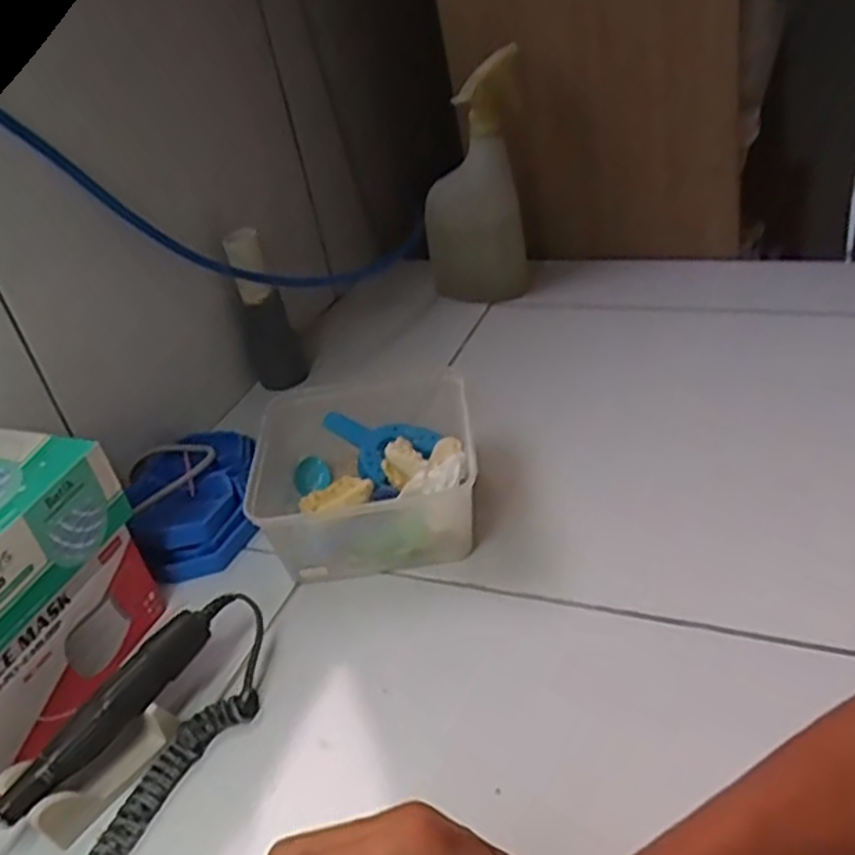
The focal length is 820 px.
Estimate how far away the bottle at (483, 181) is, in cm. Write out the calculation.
Opposite edges: (488, 57), (501, 301)
Real size: about 25.6 cm
Size in pixels = sqrt((501 - 488)^2 + (301 - 57)^2) = 244 px
Depth = focal length * real size / size in pixels = 820 * 25.6 / 244 = 86.0 cm
